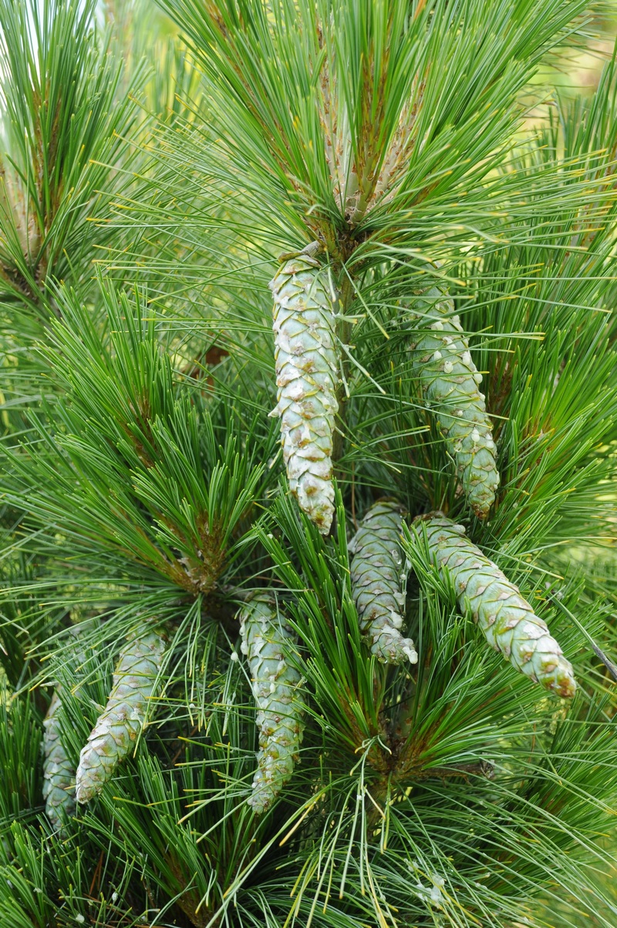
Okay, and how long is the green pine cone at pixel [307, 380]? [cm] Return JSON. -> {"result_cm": 14.5}
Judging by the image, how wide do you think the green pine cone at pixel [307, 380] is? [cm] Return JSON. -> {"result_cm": 3.2}
